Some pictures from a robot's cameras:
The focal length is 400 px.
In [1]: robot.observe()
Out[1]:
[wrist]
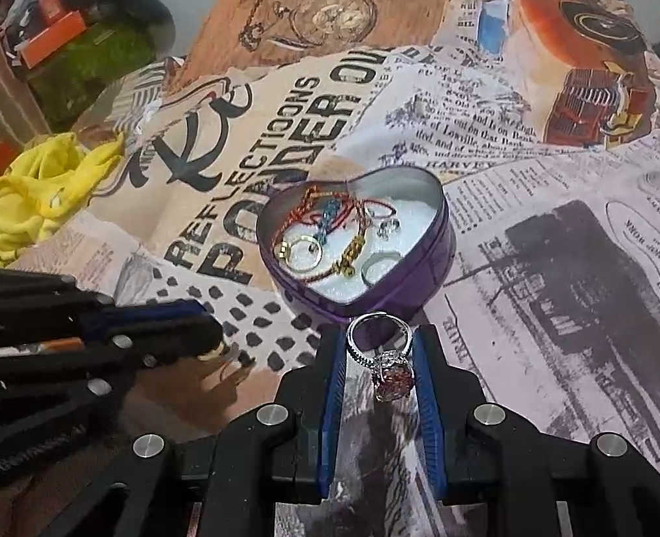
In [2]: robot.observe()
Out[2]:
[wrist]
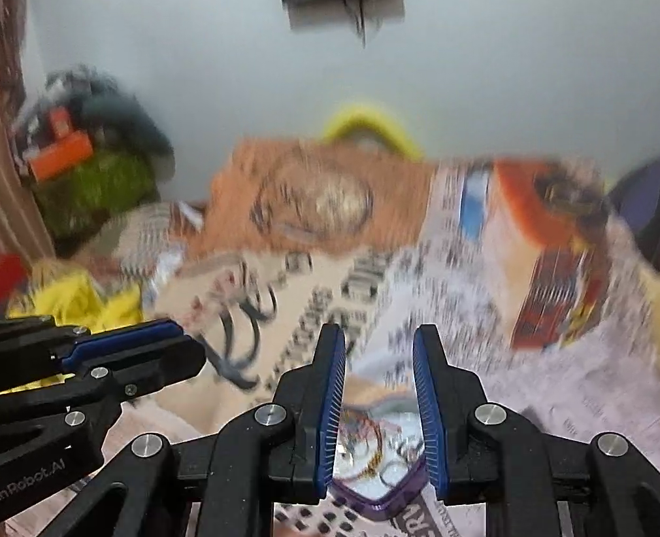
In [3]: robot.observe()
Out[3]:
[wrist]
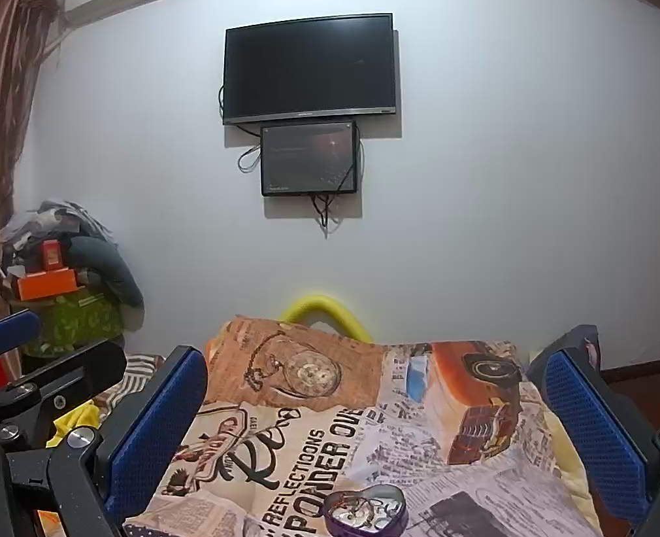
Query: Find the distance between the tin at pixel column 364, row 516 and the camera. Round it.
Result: I'd say 17in.
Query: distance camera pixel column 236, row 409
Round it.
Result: Looks like 31in.
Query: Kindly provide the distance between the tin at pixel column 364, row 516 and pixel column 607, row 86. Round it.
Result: That's roughly 75in.
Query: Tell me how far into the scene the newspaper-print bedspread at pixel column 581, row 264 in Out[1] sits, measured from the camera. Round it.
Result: Maybe 7in.
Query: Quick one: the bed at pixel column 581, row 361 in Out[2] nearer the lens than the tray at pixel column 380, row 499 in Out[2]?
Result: nope
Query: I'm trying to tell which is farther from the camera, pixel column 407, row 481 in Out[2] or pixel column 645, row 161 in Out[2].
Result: Pixel column 645, row 161 in Out[2] is more distant.
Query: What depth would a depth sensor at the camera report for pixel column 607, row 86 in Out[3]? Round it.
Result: Roughly 54in from the viewpoint.
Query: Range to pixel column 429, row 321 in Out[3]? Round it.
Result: Roughly 67in from the viewpoint.
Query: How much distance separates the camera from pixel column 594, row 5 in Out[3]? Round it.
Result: The camera is 51in from pixel column 594, row 5 in Out[3].
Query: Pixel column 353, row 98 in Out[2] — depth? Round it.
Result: I'd say 55in.
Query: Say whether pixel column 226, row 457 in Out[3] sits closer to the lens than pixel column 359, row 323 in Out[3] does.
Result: yep
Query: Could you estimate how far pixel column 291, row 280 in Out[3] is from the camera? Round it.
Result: That's 69in.
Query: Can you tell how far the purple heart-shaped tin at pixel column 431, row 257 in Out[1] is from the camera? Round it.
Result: Depth: 7in.
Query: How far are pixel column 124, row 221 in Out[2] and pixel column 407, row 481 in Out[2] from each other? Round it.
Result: My estimate is 48in.
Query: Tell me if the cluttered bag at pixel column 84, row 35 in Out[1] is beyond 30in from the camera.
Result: yep
